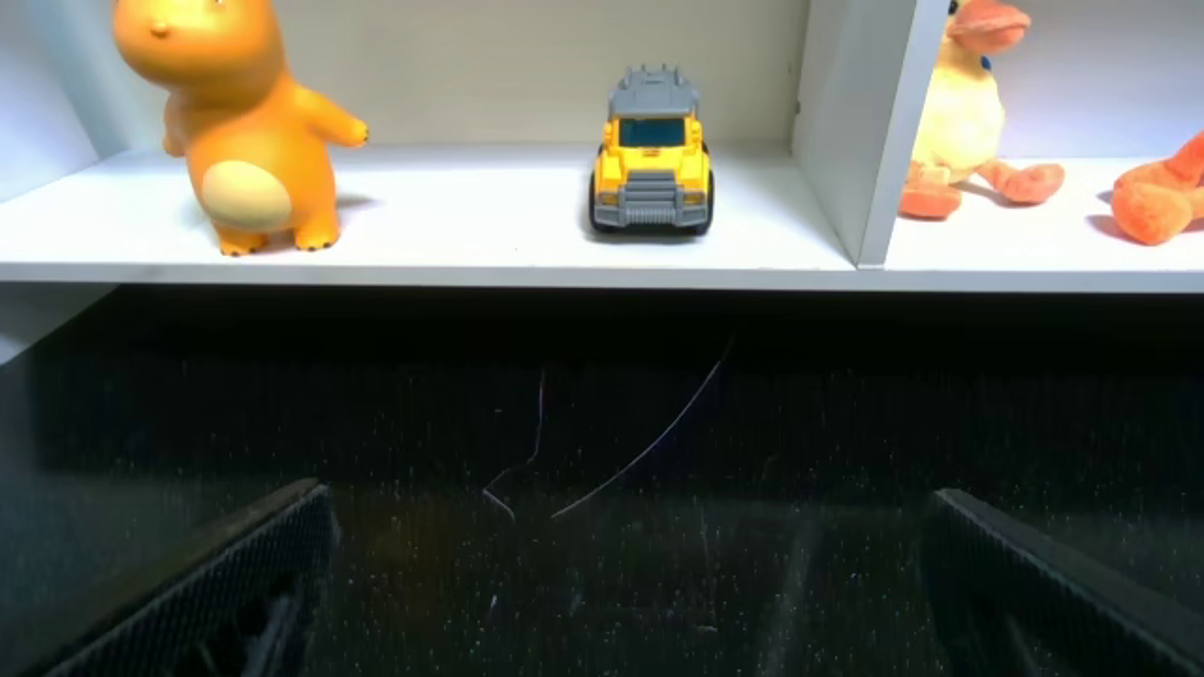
Question: Before the grasp: does the yellow toy truck at x=651, y=160 fit within a 5 inches grip aperture?
Answer: Yes

Question: Estimate how far from the lens the yellow toy truck at x=651, y=160 is.
Answer: About 11.7 inches

